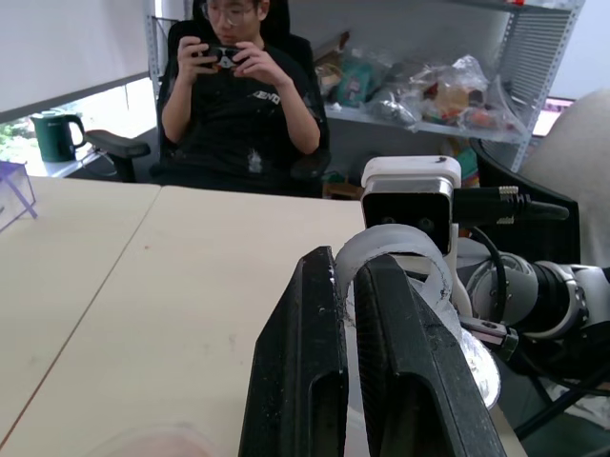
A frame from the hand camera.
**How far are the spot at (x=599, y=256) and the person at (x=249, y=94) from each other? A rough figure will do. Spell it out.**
thirty-four inches

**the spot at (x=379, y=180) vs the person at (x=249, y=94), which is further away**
the person at (x=249, y=94)

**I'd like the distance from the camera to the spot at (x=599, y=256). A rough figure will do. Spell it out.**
thirty inches

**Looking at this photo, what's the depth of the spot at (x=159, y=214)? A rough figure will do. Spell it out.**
twenty-two inches

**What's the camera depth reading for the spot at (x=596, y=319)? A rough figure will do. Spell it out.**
twelve inches

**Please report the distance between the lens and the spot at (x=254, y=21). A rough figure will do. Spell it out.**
thirty-six inches

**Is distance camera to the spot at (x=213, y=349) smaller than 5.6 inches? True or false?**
false

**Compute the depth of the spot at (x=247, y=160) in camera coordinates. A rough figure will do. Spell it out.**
thirty-nine inches

